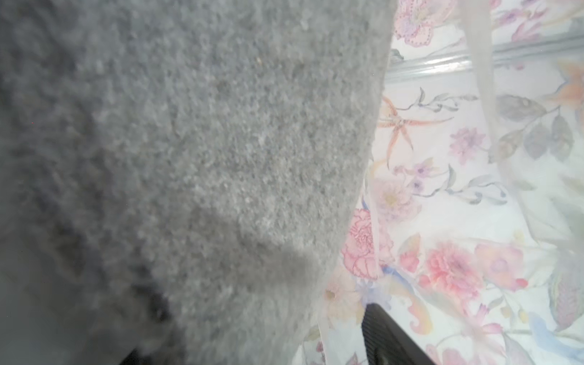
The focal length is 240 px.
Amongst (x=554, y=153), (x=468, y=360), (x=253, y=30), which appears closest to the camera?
(x=253, y=30)

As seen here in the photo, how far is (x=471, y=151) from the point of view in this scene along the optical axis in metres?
0.61

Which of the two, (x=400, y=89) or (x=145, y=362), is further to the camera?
(x=400, y=89)

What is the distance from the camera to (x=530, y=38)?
24.41 inches

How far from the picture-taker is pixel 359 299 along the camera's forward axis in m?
0.56

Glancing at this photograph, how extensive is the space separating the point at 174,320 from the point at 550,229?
743 millimetres

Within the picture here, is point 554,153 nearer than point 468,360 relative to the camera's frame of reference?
No

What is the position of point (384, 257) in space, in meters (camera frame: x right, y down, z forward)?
(0.214, 0.165, 0.579)

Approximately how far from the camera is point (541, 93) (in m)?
0.62

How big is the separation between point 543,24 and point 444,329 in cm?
68.3

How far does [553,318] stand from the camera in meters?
0.50

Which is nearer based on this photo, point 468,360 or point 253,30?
point 253,30

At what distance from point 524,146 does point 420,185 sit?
0.24 metres

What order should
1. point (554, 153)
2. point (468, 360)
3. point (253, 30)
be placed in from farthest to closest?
point (554, 153)
point (468, 360)
point (253, 30)

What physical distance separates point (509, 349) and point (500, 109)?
497 mm

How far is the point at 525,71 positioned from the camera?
63.7cm

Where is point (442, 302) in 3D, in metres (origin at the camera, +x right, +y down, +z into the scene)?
(0.320, 0.242, 0.537)

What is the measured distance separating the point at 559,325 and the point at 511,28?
23.81 inches

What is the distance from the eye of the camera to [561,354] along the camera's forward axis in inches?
19.07

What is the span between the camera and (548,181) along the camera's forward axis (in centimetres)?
56.4

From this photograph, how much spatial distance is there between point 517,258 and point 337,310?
391 mm

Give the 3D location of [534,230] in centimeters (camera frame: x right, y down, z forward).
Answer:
(51.3, 9.6, 54.4)

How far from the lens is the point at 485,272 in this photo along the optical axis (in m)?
0.54
